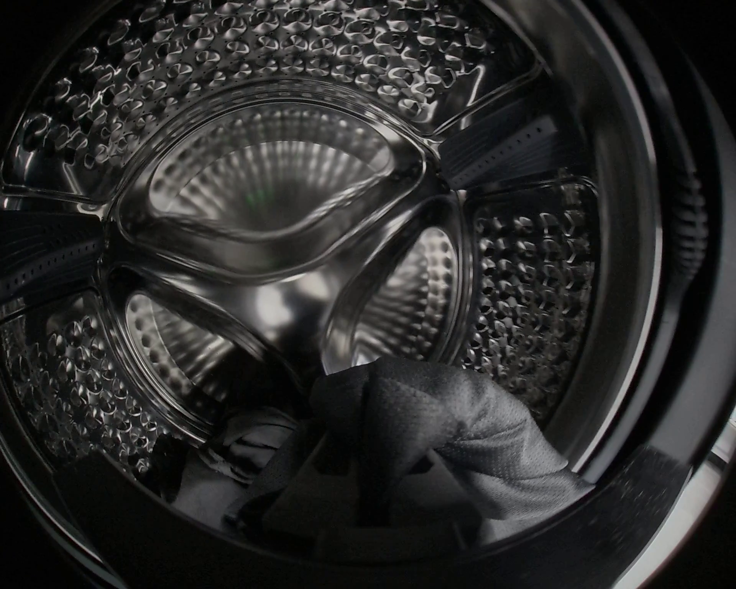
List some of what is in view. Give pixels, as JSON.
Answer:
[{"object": "dark garment", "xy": [445, 428]}]

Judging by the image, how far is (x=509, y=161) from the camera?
126mm

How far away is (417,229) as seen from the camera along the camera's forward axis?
22.6cm

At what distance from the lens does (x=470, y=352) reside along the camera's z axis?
26.2 centimetres

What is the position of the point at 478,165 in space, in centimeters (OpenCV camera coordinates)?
(10.3, -11.9, 14.9)

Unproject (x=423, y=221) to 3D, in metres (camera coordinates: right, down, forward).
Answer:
(0.068, -0.087, 0.225)

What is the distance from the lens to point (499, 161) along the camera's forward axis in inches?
5.18

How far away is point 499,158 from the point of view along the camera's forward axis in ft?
0.422

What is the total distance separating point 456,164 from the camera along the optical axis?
0.166 meters

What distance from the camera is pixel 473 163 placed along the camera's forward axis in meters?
0.149

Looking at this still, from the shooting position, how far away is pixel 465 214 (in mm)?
234
